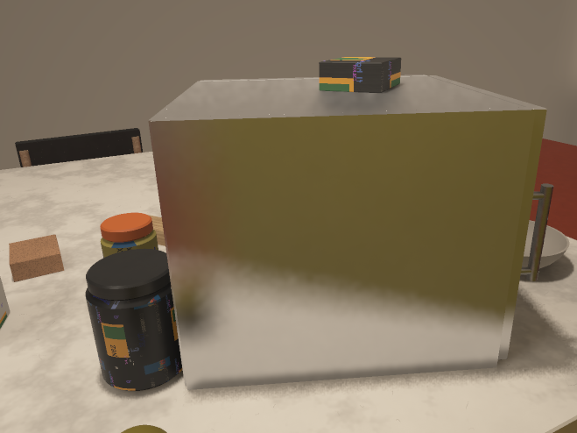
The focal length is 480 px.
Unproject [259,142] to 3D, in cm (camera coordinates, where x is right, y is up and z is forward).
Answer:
(-2.3, 5.9, 38.4)

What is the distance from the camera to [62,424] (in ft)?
1.442

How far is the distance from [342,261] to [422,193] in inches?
3.63

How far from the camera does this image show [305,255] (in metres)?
0.424

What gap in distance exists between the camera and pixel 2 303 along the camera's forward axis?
59.4 cm

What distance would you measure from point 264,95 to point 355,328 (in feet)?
0.825

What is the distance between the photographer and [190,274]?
42.6 cm

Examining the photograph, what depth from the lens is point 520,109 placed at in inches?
15.23

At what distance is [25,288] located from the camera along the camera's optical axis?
2.199ft

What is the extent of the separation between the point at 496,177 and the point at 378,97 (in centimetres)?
13.9

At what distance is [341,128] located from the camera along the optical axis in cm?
38.3

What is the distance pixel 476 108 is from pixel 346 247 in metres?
0.164

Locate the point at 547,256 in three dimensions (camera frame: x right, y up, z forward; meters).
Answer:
(0.340, -0.052, 0.612)

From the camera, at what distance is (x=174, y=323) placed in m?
0.469

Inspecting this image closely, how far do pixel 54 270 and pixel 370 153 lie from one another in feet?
1.737

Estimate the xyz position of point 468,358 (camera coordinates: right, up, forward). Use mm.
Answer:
(181, -142, 474)

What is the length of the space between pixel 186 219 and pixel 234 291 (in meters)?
0.080

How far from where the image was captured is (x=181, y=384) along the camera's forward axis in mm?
480
